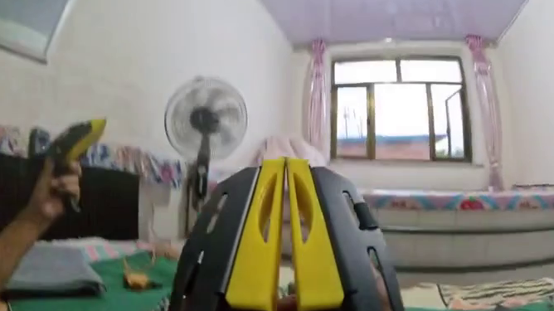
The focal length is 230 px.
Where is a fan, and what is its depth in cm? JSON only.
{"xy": [206, 119], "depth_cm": 136.7}
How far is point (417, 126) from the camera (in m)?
2.917
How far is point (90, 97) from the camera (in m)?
1.073
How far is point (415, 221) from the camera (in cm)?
122.7
